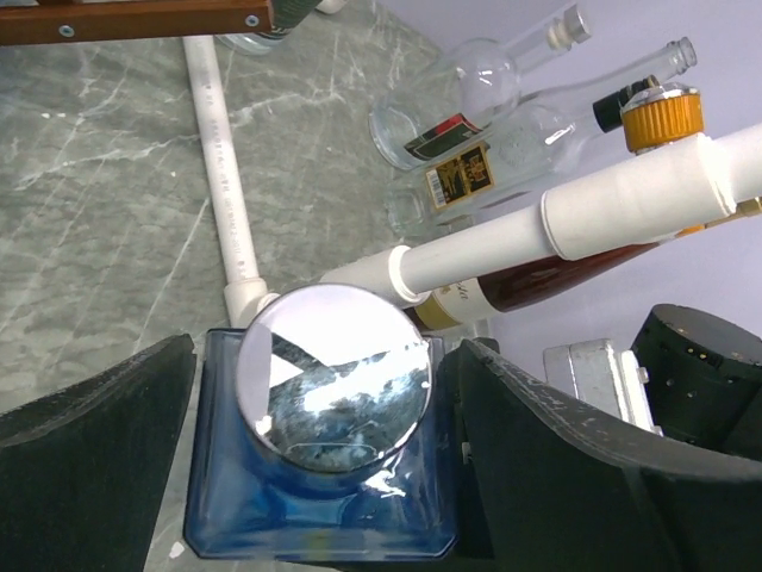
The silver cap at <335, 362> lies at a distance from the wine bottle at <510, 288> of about 409 millimetres.
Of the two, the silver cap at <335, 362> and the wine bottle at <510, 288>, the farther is the wine bottle.
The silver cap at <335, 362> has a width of 35 millimetres.
